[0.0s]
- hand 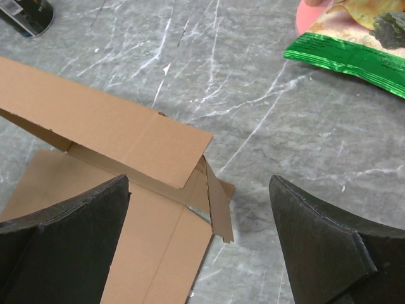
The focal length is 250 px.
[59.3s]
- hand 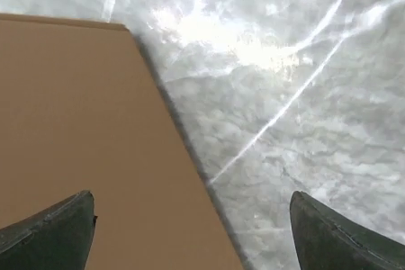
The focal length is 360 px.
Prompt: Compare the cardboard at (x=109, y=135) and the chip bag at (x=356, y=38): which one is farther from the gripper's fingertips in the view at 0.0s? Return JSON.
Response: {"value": "chip bag"}

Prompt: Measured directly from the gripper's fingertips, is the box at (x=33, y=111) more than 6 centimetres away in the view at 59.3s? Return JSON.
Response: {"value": true}

